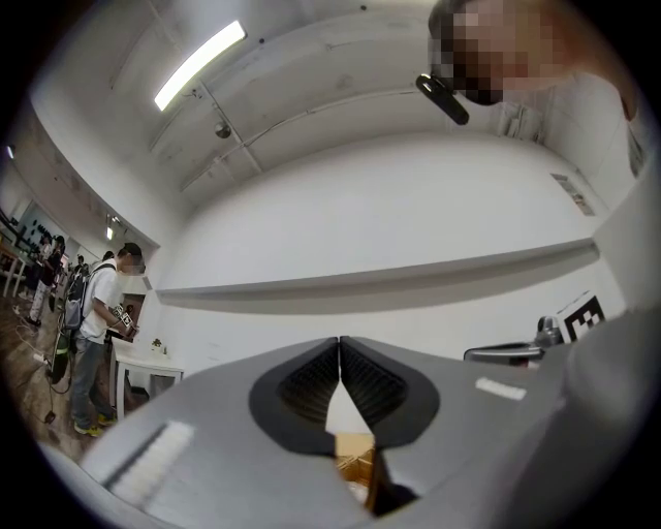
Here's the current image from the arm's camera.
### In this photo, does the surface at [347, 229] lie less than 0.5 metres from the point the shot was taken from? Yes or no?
No

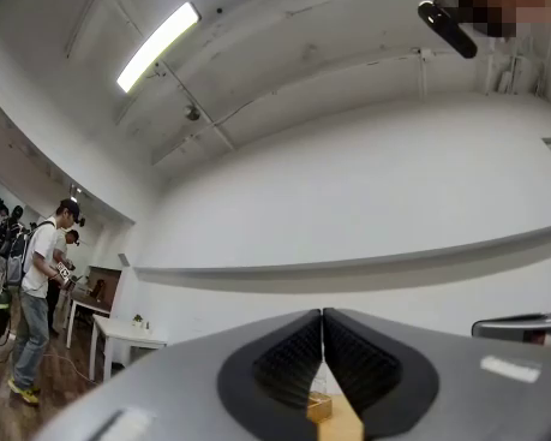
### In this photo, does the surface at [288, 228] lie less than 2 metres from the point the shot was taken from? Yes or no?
Yes

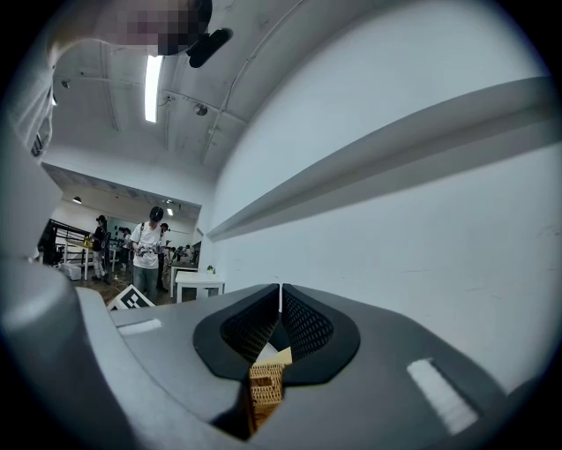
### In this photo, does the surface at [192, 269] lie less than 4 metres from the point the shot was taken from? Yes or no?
Yes

